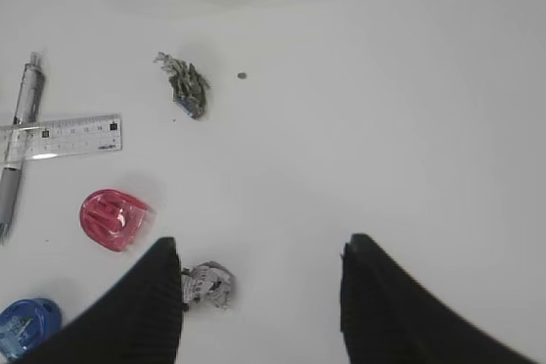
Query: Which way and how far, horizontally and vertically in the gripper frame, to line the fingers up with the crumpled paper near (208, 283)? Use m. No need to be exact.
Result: left: 0.03; down: 0.12
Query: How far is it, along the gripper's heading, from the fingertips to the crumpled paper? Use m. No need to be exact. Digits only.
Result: 0.13
